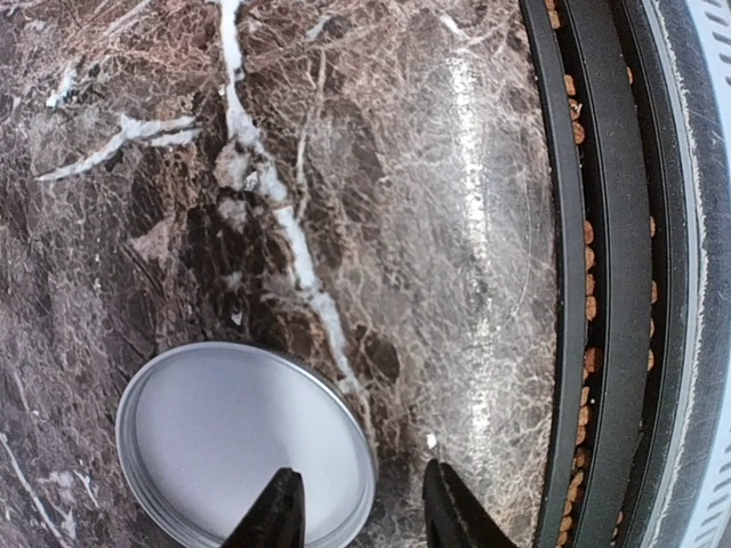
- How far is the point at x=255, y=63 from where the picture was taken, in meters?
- I'd estimate 0.108 meters.
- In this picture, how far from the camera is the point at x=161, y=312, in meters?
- The camera is 0.114 meters from the point at x=161, y=312.
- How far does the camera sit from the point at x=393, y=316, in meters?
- Somewhere near 0.112 meters.
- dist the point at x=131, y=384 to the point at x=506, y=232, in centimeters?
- Around 12.9 centimeters, point to point.
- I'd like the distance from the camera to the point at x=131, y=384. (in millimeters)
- 113 millimeters.
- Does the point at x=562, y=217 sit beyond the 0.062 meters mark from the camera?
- yes
